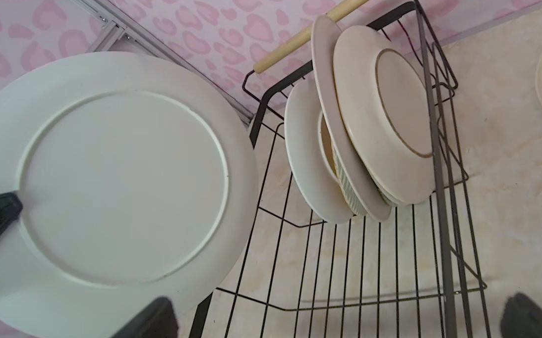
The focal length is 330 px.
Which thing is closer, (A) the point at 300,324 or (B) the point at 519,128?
(B) the point at 519,128

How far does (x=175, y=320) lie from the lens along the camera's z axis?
4.35 inches

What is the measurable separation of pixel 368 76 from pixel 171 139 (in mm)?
206

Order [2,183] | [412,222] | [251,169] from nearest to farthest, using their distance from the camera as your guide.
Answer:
[2,183] < [251,169] < [412,222]

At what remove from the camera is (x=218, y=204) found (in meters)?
0.357

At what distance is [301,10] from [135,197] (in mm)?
475

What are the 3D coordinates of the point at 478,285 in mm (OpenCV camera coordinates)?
(222, 117, 335)

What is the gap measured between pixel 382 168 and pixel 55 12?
822 mm

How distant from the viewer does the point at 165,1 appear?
2.533 feet

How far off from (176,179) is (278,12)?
45.7 centimetres

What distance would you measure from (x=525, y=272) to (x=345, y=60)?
10.70 inches

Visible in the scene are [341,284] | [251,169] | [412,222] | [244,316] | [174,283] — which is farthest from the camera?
[244,316]

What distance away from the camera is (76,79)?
0.319m

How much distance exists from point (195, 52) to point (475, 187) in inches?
29.31

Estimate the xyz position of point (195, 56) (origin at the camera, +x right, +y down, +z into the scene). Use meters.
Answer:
(-0.192, -0.281, 0.904)

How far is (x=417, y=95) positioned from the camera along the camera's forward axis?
0.388 metres

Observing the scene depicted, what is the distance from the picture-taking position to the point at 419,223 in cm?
42.0

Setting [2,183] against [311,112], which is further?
[311,112]

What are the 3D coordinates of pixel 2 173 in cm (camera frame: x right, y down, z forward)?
(-20.2, -0.1, 30.5)

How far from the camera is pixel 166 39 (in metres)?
0.888

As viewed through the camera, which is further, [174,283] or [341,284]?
[341,284]

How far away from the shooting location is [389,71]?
0.359m

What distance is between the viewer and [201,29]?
807 millimetres
